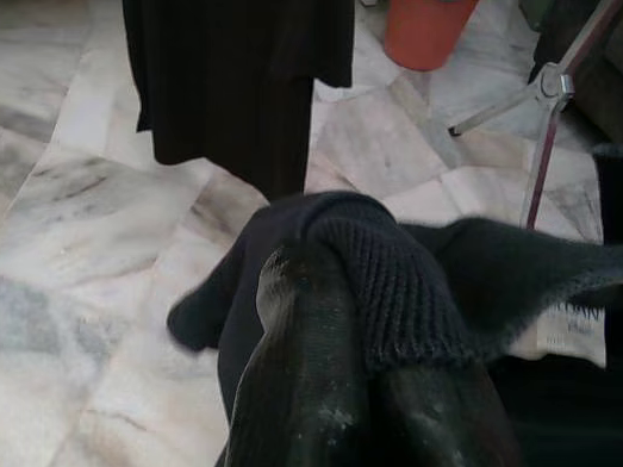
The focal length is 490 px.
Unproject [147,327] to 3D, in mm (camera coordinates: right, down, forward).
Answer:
(-282, 161, 827)

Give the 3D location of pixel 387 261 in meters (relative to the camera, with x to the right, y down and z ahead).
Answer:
(0.012, 0.004, 0.074)

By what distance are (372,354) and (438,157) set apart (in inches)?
44.75

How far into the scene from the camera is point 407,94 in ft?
4.152

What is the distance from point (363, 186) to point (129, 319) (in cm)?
54.7

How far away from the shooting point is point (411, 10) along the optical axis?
1197mm

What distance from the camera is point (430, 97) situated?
4.169 feet

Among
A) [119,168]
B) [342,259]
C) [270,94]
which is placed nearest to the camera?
[342,259]

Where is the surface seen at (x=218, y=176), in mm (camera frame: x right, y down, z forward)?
(-198, -119, 1033)

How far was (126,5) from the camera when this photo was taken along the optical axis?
750 millimetres

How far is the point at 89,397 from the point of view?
29.73 inches

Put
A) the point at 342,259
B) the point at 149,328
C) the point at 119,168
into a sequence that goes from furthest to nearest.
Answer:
1. the point at 119,168
2. the point at 149,328
3. the point at 342,259

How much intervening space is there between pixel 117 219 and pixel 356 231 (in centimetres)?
94.1

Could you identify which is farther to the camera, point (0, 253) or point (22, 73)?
point (22, 73)

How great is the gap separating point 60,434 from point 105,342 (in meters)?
0.150

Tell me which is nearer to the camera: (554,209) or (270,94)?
(270,94)

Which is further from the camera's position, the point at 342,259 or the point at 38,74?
the point at 38,74

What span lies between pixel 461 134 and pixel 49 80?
3.260ft

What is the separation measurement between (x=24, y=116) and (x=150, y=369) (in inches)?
26.22

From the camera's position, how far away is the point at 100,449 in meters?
0.718

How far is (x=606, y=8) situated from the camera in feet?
2.390

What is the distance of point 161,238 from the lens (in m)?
0.928

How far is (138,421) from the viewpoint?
74.6 cm
